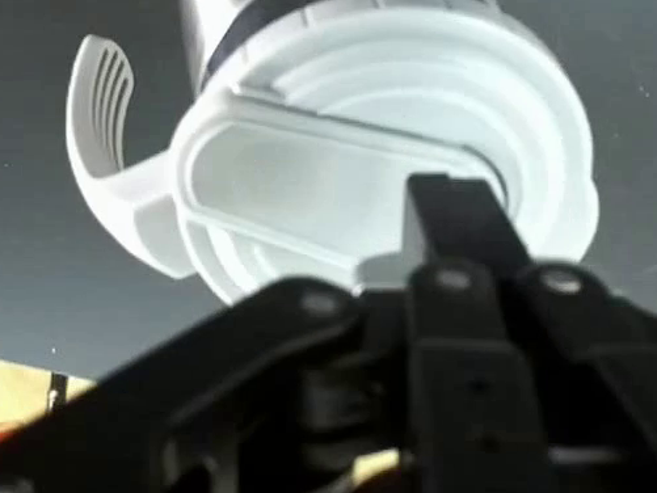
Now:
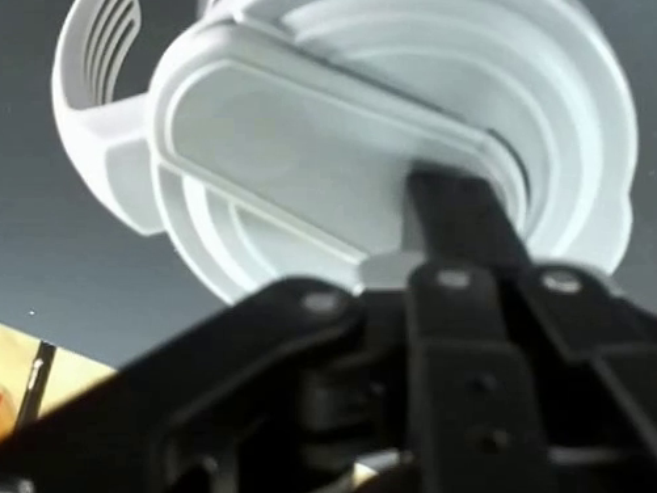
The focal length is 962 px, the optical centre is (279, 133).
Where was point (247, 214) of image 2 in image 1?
[267, 247]
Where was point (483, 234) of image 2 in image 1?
on the gripper
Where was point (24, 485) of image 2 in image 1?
on the gripper
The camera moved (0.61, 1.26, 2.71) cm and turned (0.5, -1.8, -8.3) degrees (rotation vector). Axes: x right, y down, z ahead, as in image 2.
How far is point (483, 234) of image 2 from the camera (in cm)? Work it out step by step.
Same point in image 1: it moves with the camera, so can't triangulate
Estimated depth ≈ 14.4 cm
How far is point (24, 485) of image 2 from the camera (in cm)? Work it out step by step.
Same point in image 1: it moves with the camera, so can't triangulate
Estimated depth ≈ 8.8 cm
